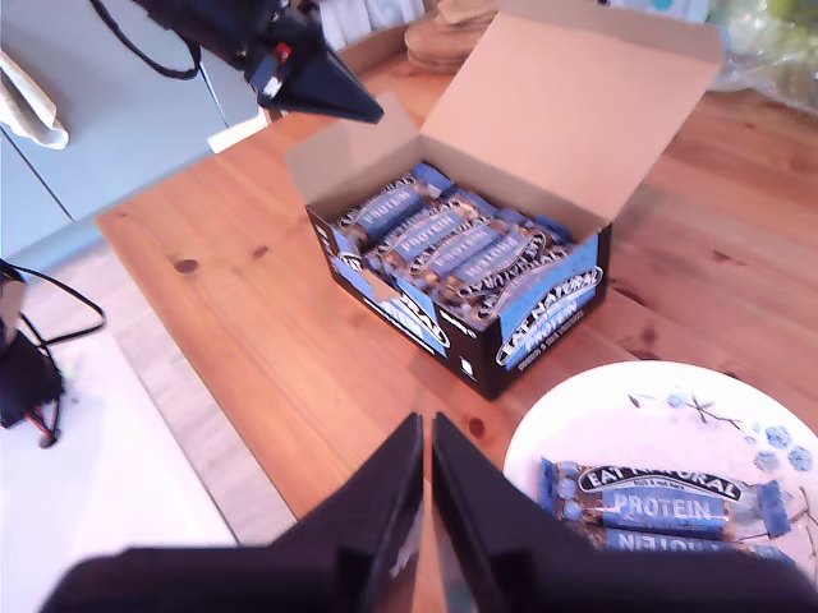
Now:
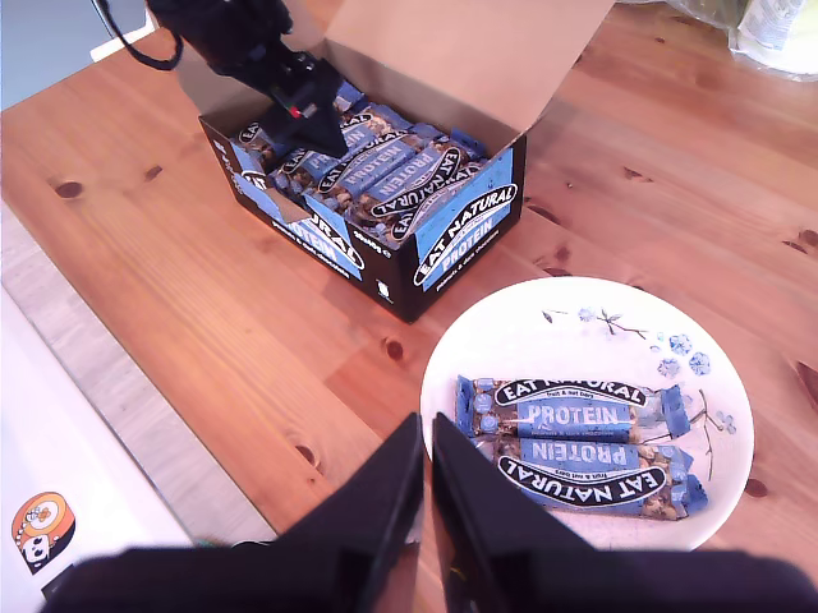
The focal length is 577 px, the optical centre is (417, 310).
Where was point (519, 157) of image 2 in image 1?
[604, 242]
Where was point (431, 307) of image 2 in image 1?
[513, 386]
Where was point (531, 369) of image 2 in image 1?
[617, 455]
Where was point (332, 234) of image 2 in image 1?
[420, 313]
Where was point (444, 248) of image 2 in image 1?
[527, 329]
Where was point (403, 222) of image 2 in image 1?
[488, 303]
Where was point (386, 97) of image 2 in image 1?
[474, 185]
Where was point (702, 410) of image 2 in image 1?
[803, 509]
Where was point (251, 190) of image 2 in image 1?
[347, 271]
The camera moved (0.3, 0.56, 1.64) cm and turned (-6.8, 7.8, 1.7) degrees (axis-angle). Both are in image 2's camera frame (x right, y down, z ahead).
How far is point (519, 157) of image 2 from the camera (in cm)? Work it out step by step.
Match in image 1: (604, 242)
Lens distortion: small
Corrected for the turn = (604, 242) rotated by (6.8, -7.8, -1.7) degrees = (520, 170)
Parallax in y = 170 - 157 = 13 px
Pixels from centre = 170 - 310 = -140 px
Depth = (focal length * move down - pixels from centre * move ahead) / parallax = (577 * 0.56 - (-140) * 1.64) / 13 = (323.12 - (-229.6)) / 13 = 552.72 / 13 = 42.5 cm
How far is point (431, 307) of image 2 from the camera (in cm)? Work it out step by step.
Match in image 1: (513, 386)
Lens distortion: small
Corrected for the turn = (513, 386) rotated by (6.8, -7.8, -1.7) degrees = (434, 315)
Parallax in y = 315 - 307 = 8 px, too small to triangulate
Estimated depth ~ 45.2 cm
